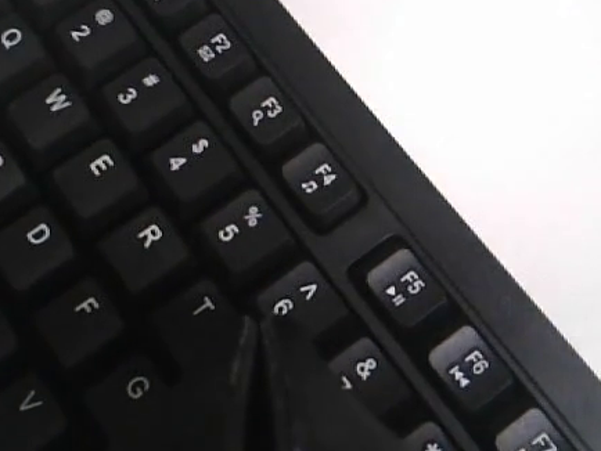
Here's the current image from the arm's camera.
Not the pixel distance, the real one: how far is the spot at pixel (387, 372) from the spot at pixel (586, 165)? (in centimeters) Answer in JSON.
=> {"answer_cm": 7.4}
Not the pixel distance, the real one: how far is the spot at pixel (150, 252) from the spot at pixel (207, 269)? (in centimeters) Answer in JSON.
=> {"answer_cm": 1.2}
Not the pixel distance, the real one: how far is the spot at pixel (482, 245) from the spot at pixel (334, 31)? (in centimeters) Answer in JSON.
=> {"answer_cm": 6.7}
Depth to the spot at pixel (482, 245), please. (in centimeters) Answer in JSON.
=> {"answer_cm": 14.3}
